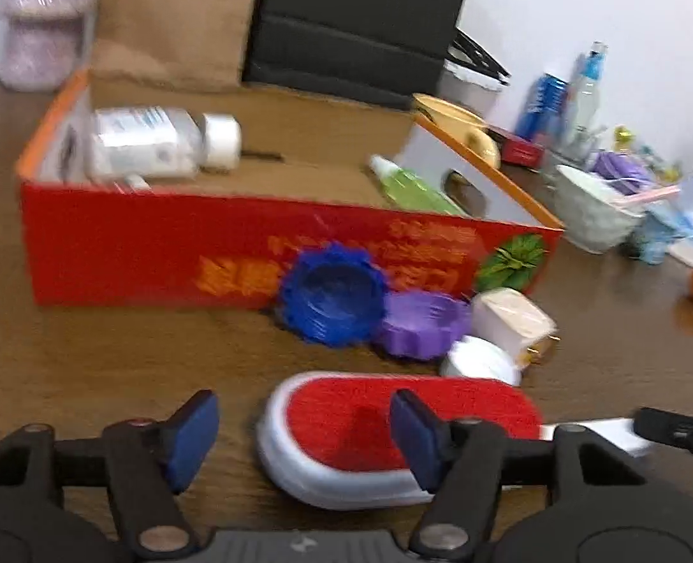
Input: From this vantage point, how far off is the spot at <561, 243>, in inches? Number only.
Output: 19.6
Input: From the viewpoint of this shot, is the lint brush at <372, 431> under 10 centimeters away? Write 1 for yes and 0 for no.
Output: 0
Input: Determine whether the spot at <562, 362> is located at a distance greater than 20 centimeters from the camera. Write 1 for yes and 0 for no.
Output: 1
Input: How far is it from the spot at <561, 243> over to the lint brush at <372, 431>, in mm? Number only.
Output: 419
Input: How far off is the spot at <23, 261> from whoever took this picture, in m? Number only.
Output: 0.227
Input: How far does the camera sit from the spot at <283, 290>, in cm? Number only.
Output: 23.2
